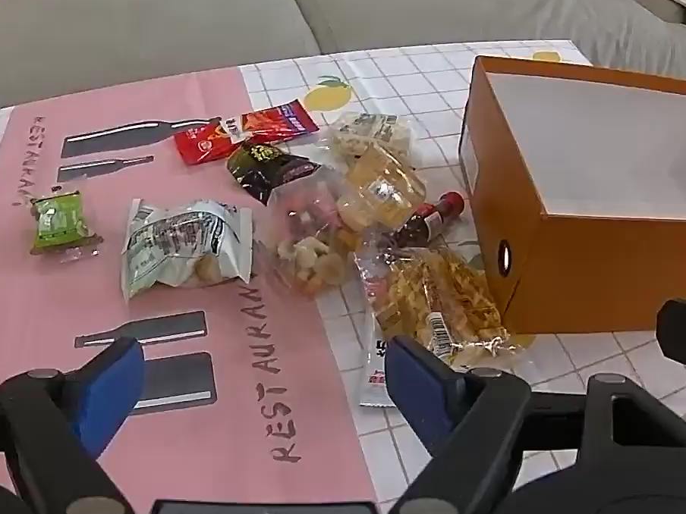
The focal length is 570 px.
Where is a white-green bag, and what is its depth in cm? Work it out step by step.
Position in the image: (185, 249)
Endpoints: (122, 249), (252, 248)
Size in pixels = √((252 - 122)² + (249 - 248)²) = 130 px
Actual size ≈ 9.9 cm
Distance from the camera = focal length × actual size / size in pixels = 570 × 9.9 / 130 = 43.4 cm
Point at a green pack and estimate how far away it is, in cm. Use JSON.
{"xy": [58, 222], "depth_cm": 45.0}
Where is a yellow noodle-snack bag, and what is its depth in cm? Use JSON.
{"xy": [443, 306], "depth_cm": 35.3}
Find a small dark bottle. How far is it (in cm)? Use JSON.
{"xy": [432, 217], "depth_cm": 43.6}
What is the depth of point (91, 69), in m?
0.721
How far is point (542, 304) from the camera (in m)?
0.356
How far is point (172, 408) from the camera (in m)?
0.354
